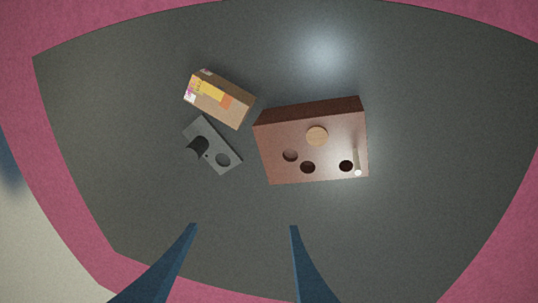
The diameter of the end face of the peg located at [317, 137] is 3.1cm.
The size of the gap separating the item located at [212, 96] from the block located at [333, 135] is 1.9cm.
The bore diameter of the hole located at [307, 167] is 2.4cm.
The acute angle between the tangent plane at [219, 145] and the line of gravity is 89 deg.
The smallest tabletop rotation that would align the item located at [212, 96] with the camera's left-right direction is 28 deg.
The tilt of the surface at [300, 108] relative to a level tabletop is 90 deg.
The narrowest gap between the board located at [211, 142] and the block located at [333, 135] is 6.7cm.
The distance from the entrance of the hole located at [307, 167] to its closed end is 2.3cm.
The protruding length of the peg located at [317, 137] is 0.7cm.
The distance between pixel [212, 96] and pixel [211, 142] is 11.8cm.
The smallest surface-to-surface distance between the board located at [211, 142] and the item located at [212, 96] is 3.3cm.
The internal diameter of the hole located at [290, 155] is 2.4cm.
